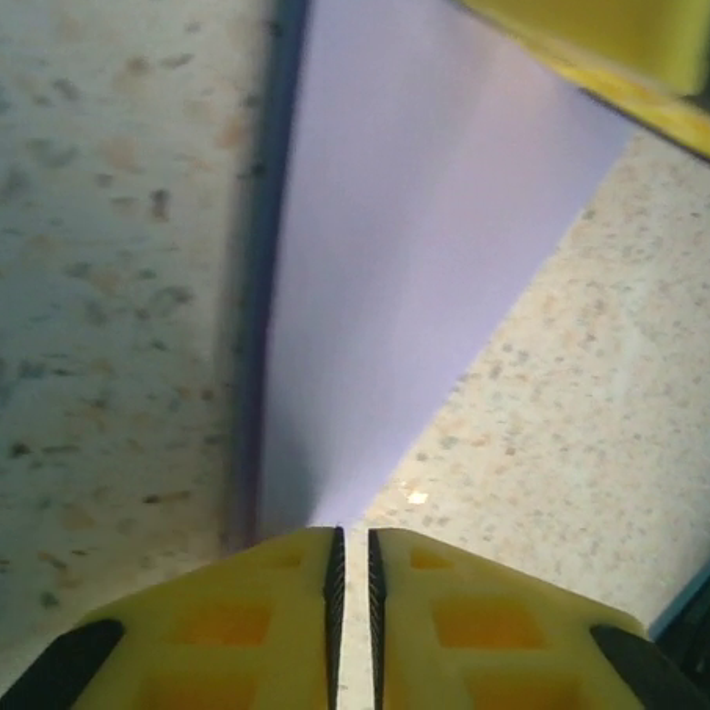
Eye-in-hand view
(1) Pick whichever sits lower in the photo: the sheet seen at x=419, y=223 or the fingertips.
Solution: The fingertips.
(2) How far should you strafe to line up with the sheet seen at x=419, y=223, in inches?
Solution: Right 0.4 inches.
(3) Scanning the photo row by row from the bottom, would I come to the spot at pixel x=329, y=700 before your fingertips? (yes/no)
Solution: Yes.
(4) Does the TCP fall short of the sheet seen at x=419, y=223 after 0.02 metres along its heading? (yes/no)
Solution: Yes.
